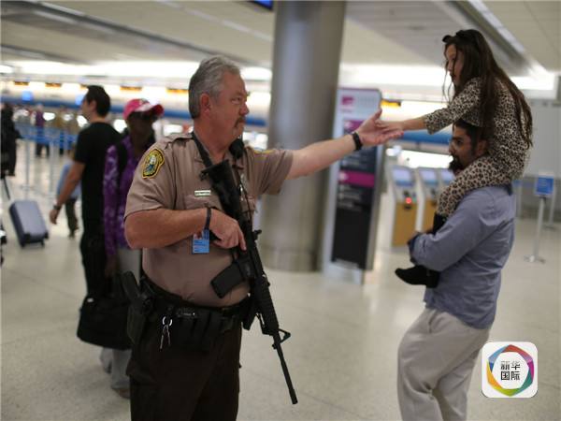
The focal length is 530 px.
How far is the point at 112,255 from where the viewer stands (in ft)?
9.86

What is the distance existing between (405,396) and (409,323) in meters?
2.59

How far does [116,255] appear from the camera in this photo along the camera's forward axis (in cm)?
302

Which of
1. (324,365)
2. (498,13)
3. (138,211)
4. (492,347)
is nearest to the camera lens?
(138,211)

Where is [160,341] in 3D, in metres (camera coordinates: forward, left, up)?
(1.71, 0.39, -0.42)

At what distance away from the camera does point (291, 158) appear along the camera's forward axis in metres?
2.05

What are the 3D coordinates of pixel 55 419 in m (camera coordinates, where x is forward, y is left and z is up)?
(2.70, 1.16, -1.08)

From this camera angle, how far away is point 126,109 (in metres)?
2.95

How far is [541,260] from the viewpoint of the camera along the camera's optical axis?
309 inches

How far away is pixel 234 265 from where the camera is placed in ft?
5.52

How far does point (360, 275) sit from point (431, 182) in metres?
3.60

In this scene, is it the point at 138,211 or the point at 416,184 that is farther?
the point at 416,184

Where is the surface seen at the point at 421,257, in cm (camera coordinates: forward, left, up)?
(204, -55, -18)

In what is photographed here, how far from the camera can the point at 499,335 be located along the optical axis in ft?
14.6

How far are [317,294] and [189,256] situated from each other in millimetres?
3762

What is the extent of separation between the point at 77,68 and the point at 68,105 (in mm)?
2977

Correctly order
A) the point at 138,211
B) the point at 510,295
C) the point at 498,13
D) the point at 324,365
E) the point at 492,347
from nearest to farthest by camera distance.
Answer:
the point at 138,211
the point at 492,347
the point at 324,365
the point at 510,295
the point at 498,13

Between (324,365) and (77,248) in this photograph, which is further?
(77,248)

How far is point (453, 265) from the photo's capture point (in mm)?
2043

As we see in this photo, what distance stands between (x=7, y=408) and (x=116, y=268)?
2.95ft

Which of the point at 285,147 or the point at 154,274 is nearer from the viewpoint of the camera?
the point at 154,274

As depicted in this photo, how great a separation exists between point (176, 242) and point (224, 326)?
1.03ft

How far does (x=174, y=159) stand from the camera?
5.49ft
